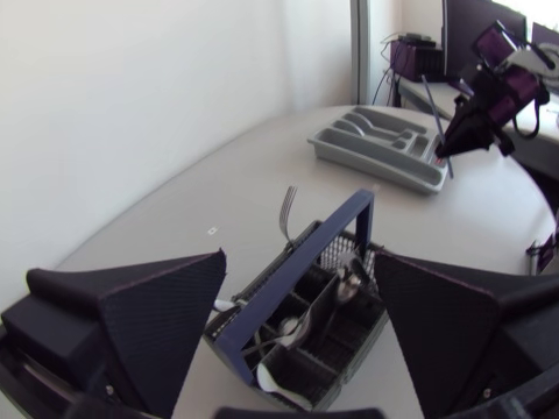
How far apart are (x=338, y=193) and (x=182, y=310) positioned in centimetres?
54.1

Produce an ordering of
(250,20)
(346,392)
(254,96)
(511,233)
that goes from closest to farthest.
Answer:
(346,392) → (511,233) → (250,20) → (254,96)

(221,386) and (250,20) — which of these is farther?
(250,20)

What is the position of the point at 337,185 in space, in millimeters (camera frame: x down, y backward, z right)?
(-55, -604, 134)

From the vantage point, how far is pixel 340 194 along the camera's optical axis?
0.580 m

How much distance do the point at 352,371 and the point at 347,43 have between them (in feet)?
4.527

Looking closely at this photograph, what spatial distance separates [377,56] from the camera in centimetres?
132.9

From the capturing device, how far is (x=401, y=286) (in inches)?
3.16

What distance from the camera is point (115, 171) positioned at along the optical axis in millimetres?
584

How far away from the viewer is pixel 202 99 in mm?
700

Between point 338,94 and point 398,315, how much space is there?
134.7cm

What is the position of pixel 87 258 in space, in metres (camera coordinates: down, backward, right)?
(0.129, -0.514, -0.469)

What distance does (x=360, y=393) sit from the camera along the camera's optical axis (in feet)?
0.923

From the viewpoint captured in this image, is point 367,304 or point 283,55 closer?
point 367,304

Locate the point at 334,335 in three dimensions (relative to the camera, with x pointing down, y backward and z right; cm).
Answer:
(17.7, -33.1, 7.3)

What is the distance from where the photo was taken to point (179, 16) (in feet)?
1.711

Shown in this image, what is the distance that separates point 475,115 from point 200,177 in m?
0.649

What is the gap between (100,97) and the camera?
1.553 feet

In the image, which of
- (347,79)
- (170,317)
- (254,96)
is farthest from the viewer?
(347,79)

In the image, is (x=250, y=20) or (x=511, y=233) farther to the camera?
(x=250, y=20)

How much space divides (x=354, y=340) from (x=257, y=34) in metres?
0.883

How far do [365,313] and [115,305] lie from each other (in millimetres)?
314

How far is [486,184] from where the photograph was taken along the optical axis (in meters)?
0.531
